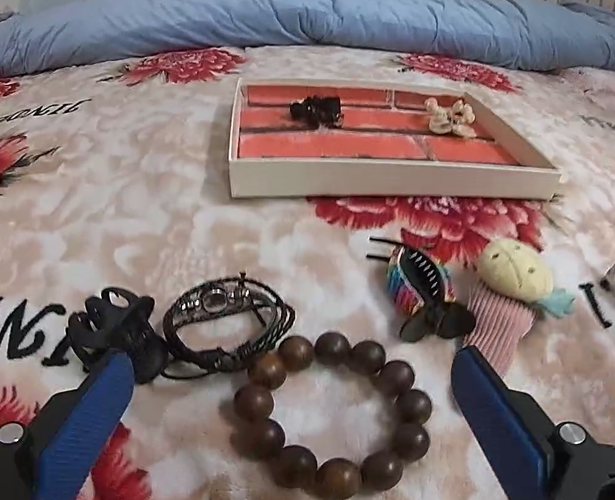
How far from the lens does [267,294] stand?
0.774 feet

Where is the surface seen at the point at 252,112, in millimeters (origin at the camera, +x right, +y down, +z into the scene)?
(-66, -169, 453)

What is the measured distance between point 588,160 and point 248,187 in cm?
47.5

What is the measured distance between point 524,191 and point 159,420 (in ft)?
1.192

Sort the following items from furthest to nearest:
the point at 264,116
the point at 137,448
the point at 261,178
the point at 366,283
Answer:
the point at 264,116 > the point at 261,178 > the point at 366,283 > the point at 137,448

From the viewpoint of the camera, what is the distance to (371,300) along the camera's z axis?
239mm

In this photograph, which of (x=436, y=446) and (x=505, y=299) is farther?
(x=505, y=299)

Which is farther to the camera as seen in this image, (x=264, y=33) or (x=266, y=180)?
(x=264, y=33)

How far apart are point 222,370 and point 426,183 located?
23.3 centimetres

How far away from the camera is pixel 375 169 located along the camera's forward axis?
1.009 feet

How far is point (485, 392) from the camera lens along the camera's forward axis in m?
0.089

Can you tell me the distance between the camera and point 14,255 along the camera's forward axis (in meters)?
0.248

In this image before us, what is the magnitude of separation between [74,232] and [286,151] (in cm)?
21.5

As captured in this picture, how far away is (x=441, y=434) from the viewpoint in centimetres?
17.0

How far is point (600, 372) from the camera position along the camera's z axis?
7.50 inches

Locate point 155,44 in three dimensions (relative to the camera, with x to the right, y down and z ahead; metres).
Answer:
(-0.341, -0.467, 0.744)

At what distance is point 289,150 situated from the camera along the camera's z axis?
38.1cm

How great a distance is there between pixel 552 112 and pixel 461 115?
30.9 centimetres

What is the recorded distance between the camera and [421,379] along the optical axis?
0.645 feet

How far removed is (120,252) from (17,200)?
6.42 inches

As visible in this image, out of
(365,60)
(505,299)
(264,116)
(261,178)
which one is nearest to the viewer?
(505,299)

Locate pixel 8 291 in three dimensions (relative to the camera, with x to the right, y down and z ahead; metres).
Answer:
(-0.216, 0.032, 0.219)

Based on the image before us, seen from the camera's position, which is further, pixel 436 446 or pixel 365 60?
pixel 365 60
